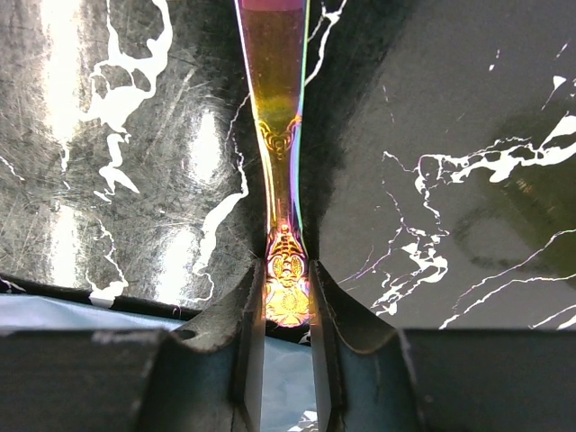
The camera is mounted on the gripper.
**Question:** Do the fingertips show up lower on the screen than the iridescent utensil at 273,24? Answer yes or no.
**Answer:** yes

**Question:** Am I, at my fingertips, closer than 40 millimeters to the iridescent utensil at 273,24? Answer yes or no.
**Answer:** no

